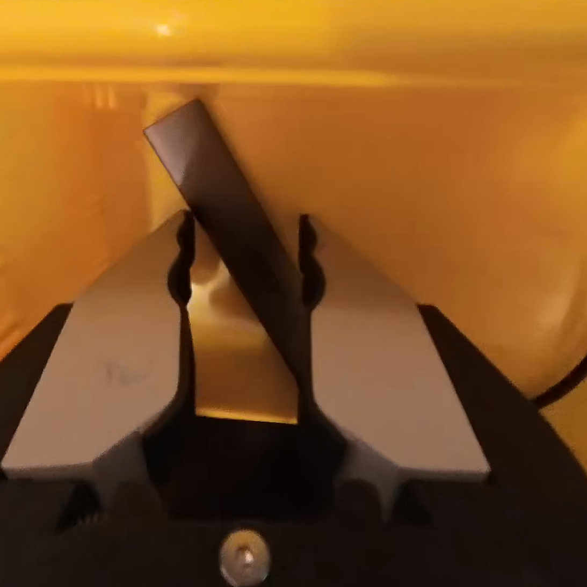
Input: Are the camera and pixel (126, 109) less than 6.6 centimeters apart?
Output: no
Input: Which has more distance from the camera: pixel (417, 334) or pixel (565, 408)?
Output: Depth comparison of pixel (565, 408) and pixel (417, 334): the farther is pixel (565, 408).
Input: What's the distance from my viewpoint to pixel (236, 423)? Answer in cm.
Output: Measured from the camera, pixel (236, 423) is 19 centimeters away.
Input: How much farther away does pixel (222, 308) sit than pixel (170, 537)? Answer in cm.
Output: The depth gap between pixel (170, 537) and the farther pixel (222, 308) is 12 centimeters.
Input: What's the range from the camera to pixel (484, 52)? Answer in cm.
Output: The photo places pixel (484, 52) at a depth of 4 centimeters.
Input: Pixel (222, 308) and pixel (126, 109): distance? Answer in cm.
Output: The real-world distance between pixel (222, 308) and pixel (126, 109) is approximately 8 centimeters.
